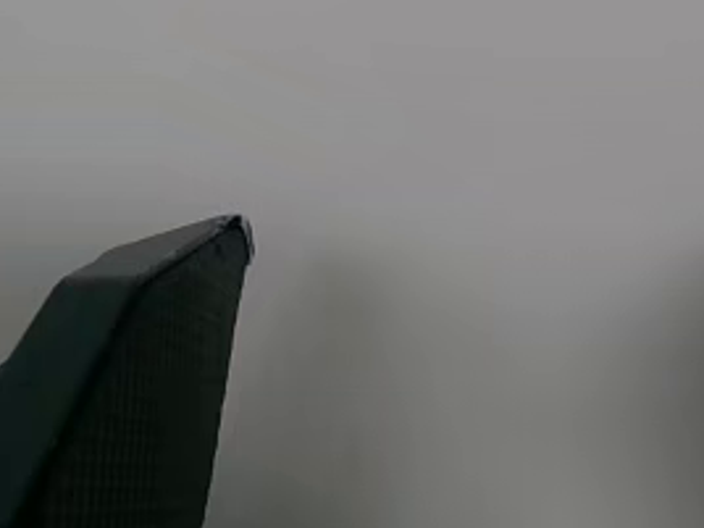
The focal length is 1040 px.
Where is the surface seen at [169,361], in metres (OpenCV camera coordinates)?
(-0.014, 0.007, 0.084)

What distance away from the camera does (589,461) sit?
11.3cm

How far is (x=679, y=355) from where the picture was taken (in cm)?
12.0

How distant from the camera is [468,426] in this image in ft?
0.38

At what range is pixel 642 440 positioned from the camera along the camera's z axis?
0.11 metres

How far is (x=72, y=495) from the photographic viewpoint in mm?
68

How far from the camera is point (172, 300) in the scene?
0.08 m

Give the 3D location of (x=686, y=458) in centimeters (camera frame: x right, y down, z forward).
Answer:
(3.7, 2.1, 11.3)

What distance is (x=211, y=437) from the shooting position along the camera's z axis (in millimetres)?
95

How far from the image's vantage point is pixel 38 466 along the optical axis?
0.215 feet

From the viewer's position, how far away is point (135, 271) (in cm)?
8.1
